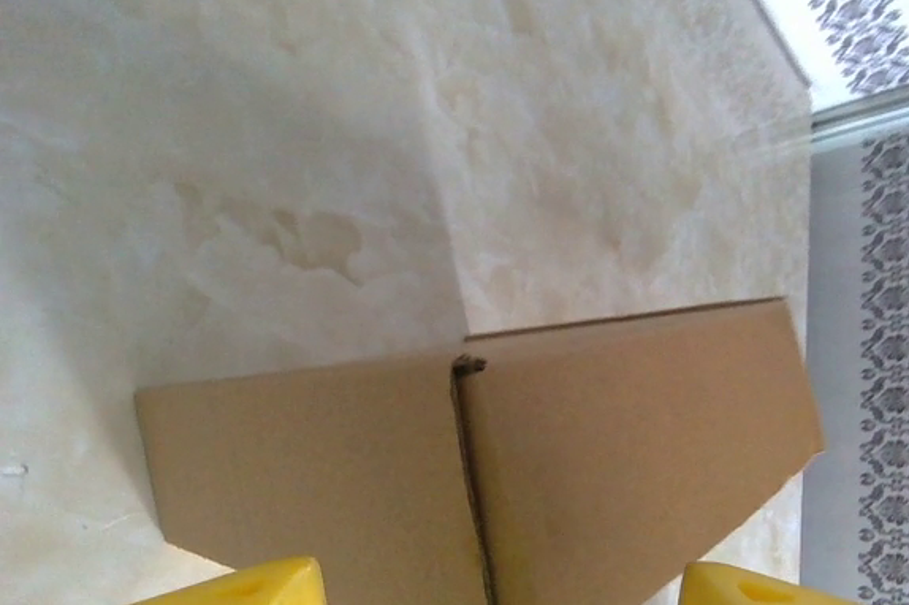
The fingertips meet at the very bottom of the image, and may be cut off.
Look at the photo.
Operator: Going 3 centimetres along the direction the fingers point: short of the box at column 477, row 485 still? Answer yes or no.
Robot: no
